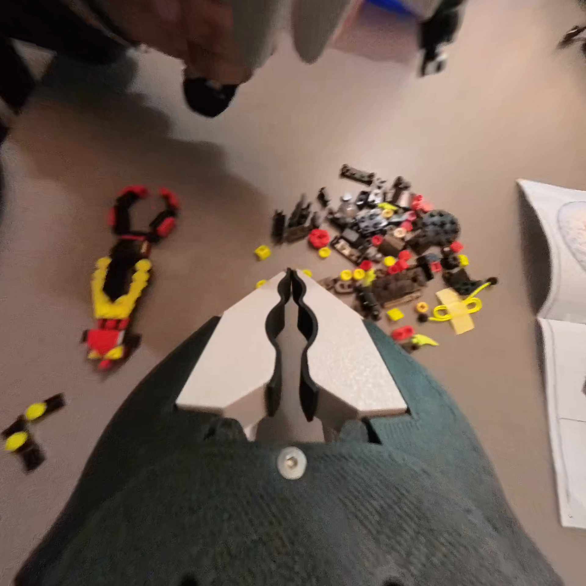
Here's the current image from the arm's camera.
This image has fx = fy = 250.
In camera coordinates, the surface at column 51, row 505 has a depth of 0.139 meters.
Measured from the camera, the surface at column 533, row 158 is 0.233 meters away.
Of the surface at column 512, row 478 and the surface at column 324, row 8, the camera is farther from the surface at column 512, row 478.
The distance from the camera to the surface at column 378, row 120 exceeds that to the surface at column 347, row 400 by 0.164 meters.
The range from the camera to the surface at column 167, row 137 is 0.205 meters.
